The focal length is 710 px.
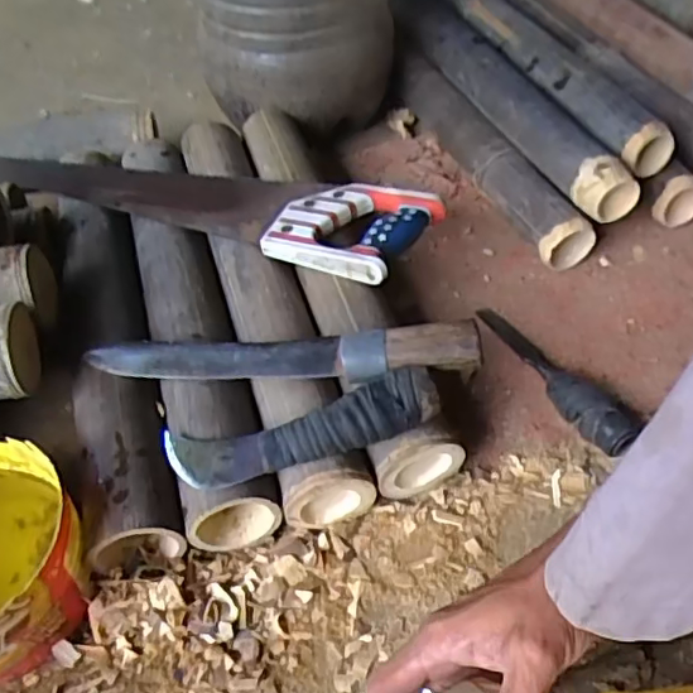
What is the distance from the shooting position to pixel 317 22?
811mm

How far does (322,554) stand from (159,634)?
5.20 inches

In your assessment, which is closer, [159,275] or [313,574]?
[313,574]

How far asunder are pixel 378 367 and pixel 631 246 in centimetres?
36.6

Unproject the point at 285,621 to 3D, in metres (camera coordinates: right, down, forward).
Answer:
(-0.045, 0.204, 0.523)

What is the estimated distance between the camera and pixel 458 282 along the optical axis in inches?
29.27

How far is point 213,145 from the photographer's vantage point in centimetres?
79.7

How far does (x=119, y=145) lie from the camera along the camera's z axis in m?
0.858

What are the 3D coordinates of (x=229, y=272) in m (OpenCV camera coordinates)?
(-0.112, -0.071, 0.683)

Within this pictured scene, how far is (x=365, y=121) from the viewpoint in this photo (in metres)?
0.921

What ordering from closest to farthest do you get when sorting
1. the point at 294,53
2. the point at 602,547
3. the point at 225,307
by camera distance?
the point at 602,547 → the point at 225,307 → the point at 294,53

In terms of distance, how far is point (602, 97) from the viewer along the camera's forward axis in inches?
29.81

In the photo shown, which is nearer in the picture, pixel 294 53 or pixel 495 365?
pixel 495 365

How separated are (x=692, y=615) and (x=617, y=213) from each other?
0.521 meters

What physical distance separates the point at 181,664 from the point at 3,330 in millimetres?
280

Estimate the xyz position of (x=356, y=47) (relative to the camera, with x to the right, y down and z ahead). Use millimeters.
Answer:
(12, -357, 862)

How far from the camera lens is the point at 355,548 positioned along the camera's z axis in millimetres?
559

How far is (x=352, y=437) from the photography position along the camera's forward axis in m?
0.518

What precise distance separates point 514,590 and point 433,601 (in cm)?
22.6

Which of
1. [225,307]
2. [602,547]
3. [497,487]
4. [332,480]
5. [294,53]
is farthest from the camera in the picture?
[294,53]

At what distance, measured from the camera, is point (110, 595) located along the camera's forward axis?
20.52 inches

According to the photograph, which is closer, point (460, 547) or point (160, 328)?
point (460, 547)

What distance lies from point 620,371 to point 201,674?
44.3cm
